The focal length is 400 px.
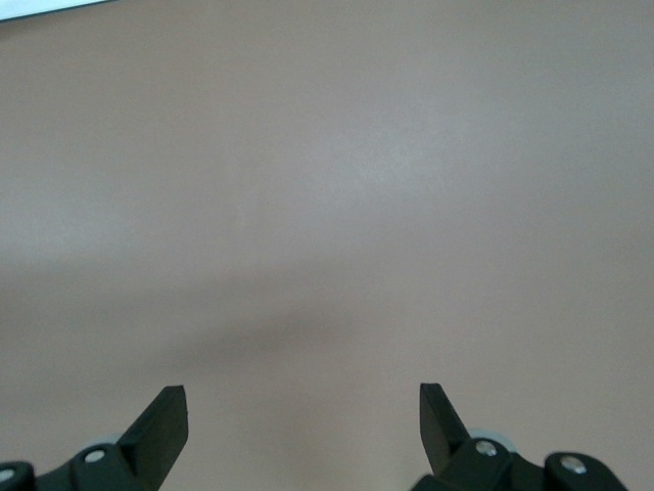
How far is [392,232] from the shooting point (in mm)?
625

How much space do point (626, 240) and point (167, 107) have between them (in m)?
0.75

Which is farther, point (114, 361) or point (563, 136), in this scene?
point (114, 361)

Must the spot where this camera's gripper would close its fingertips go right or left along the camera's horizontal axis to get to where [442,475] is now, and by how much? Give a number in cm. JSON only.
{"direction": "right", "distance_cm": 4.0}

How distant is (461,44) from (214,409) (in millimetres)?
703

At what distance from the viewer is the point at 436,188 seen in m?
0.61

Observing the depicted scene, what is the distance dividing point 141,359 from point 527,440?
2.160ft

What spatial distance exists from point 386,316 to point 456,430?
0.53m

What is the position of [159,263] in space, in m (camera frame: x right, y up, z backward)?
(-0.275, -0.026, -0.640)

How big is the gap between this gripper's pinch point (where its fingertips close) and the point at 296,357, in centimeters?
50.3

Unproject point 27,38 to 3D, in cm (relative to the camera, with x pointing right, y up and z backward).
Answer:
(-46.9, 32.3, -60.9)

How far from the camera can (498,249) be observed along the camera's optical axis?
62.2cm

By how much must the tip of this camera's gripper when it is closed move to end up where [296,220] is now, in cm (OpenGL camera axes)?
(-4.1, 10.2, -46.4)

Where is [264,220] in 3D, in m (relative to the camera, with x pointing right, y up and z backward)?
(-0.104, 0.042, -0.629)

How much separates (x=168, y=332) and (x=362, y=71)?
0.52m

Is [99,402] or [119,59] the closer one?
[119,59]

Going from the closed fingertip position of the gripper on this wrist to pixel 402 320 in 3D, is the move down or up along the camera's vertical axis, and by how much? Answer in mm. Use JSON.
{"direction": "down", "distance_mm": 59}

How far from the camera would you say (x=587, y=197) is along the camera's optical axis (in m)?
0.61

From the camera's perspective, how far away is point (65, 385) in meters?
0.67

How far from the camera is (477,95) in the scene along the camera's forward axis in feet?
1.96

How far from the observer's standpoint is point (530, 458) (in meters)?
0.65

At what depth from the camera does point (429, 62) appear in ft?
1.95

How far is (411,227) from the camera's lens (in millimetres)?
623

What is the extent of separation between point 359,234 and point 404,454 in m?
0.38
